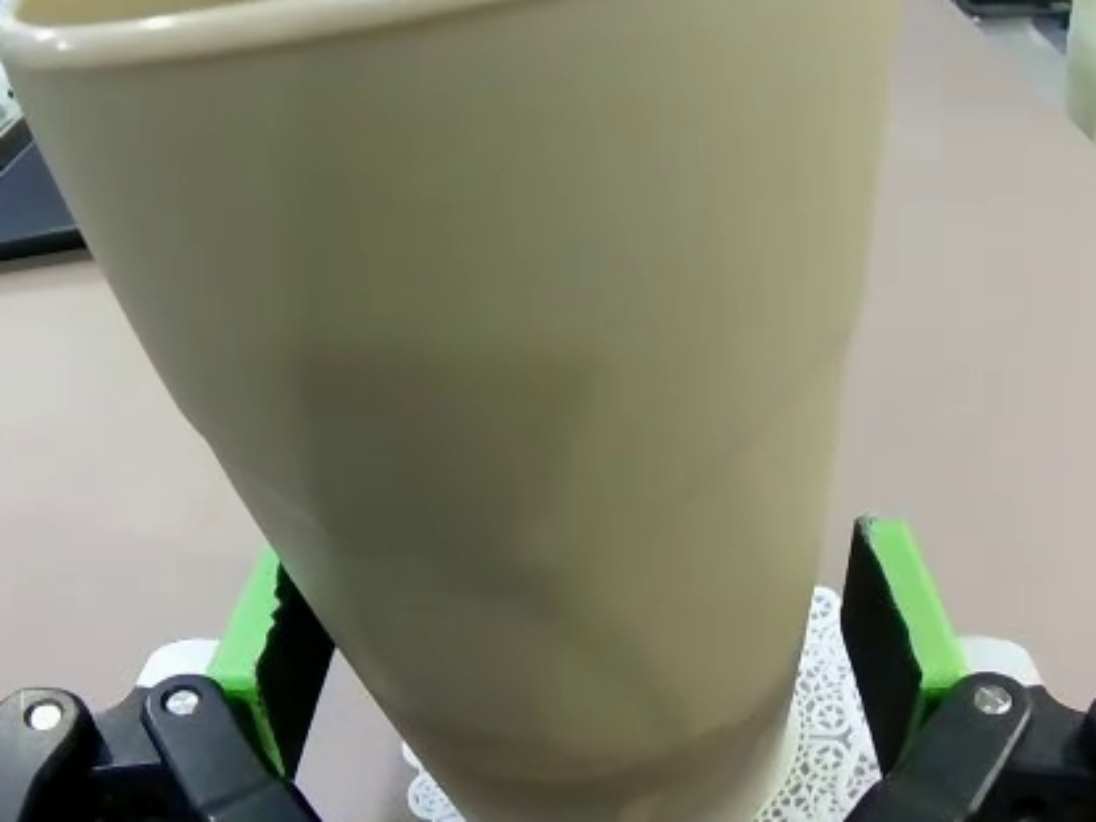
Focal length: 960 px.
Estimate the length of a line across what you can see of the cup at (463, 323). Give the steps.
True span ≈ 6.3 cm
Opposite edges: (127, 317), (851, 330)
Apparent span = √((851 − 127)² + (330 − 317)²) = 724 px
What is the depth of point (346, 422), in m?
0.07
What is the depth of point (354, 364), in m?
0.07
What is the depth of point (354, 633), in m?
0.10
